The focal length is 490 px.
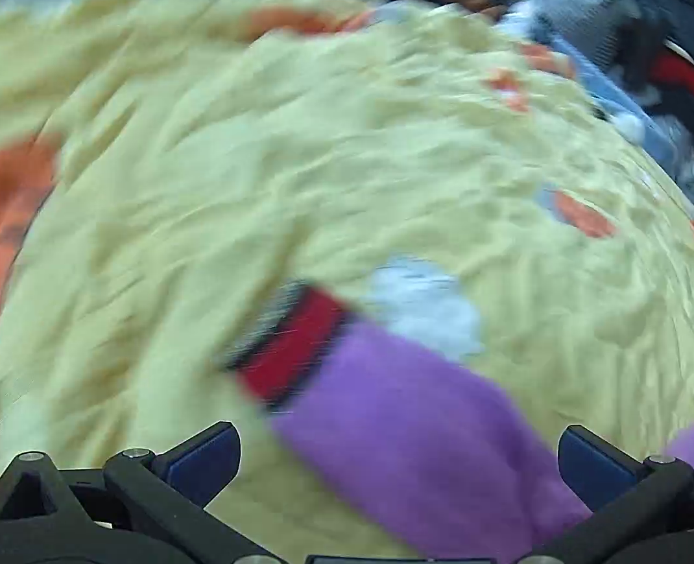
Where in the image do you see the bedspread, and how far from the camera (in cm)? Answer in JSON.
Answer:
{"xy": [212, 172], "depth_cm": 25.1}

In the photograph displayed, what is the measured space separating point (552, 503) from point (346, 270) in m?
0.16

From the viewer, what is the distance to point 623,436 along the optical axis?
269 mm

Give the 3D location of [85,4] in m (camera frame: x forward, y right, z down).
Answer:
(0.295, -0.211, -0.219)

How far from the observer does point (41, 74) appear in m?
0.24

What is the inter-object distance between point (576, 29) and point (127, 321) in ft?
6.28

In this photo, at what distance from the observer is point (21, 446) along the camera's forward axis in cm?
14.0

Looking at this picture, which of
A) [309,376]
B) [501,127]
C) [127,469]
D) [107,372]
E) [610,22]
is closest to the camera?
[127,469]

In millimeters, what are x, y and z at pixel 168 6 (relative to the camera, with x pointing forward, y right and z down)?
(331, -151, -225)

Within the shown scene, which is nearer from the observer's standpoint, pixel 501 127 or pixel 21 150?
pixel 21 150

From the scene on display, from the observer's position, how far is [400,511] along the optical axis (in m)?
0.18

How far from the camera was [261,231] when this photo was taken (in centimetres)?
24.2

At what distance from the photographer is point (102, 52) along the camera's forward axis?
0.27 m

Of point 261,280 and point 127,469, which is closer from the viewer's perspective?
point 127,469

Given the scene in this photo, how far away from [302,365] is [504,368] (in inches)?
4.80

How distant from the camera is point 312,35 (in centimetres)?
39.5

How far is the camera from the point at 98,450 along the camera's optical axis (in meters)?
0.15

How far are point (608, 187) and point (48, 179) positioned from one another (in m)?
0.53
